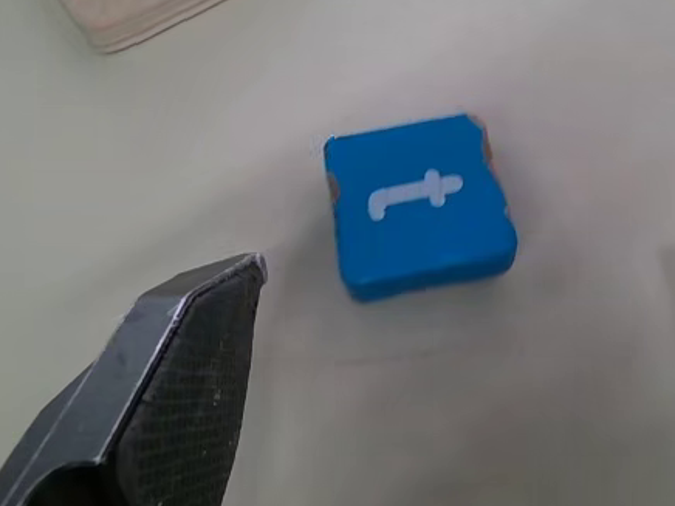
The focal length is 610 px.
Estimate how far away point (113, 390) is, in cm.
6.2
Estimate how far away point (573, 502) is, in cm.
9.2
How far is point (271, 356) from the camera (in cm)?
10.7
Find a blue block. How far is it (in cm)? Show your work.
Pixel: (421, 214)
Edges: (334, 222), (502, 191)
Apparent size = sqrt((502 - 334)**2 + (222 - 191)**2) = 171 px
True size ~ 3.0 cm
Depth = focal length * true size / apparent size = 610 * 3.0 / 171 = 10.7 cm
